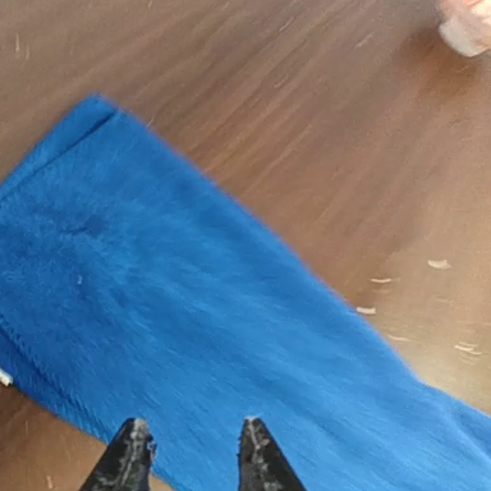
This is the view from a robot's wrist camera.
Q: left or right: which way must the small white tag seen at [0, 375] be moved to line up with the gripper?
1. right 2. left
A: 1. right
Q: Can you tell me if the small white tag seen at [0, 375] is right or left of the blue towel seen at [119, 285] in this shot?
1. right 2. left
A: 2. left
Q: Picture-wise, does getting the blue towel seen at [119, 285] to the small white tag seen at [0, 375] require moving it down or up?
1. up 2. down
A: 2. down
Q: Would advancing the gripper 0.05 m along its pointing direction carry the fingertips beyond the point level with the small white tag seen at [0, 375]?
1. No 2. Yes
A: 1. No
